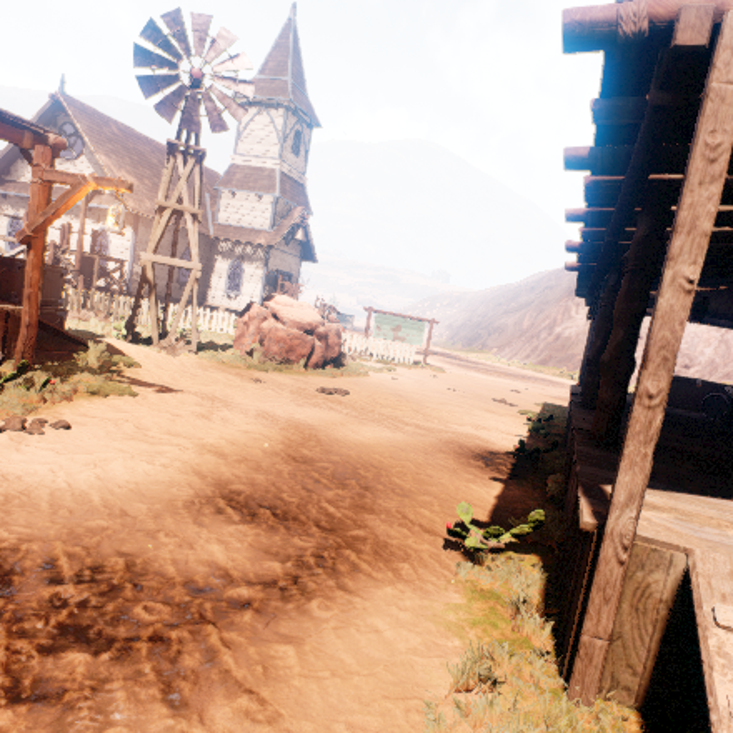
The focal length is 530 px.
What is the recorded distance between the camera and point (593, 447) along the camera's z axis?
5.18 meters

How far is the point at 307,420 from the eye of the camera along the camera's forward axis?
29.5 ft

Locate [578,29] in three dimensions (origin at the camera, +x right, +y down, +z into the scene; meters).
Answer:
(1.12, -1.75, 2.75)

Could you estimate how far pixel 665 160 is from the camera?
4304mm

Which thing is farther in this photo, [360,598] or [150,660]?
[360,598]

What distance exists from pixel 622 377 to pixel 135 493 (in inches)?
188

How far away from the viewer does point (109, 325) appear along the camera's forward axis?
60.4 feet

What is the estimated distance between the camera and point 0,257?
36.1 feet

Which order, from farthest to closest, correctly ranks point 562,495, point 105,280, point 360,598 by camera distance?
point 105,280
point 562,495
point 360,598

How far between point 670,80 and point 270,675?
3.76 metres

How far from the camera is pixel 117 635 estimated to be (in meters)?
2.88

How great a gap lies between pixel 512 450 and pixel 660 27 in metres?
7.42

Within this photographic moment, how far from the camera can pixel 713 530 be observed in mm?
2979

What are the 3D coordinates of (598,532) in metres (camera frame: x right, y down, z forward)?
(1.28, 0.91, 2.77)

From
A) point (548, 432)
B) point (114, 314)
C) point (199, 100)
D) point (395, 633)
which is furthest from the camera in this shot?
point (114, 314)

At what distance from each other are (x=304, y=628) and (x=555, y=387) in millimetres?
26909

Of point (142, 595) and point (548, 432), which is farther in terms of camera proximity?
point (548, 432)

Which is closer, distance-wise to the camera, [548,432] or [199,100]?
[548,432]

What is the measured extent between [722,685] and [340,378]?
44.5 feet

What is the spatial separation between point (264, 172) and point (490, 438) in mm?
27896

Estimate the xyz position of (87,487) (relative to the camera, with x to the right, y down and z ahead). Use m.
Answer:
(-2.36, 1.05, 4.77)

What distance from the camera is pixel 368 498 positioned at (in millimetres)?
5529

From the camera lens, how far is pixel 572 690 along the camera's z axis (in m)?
2.68
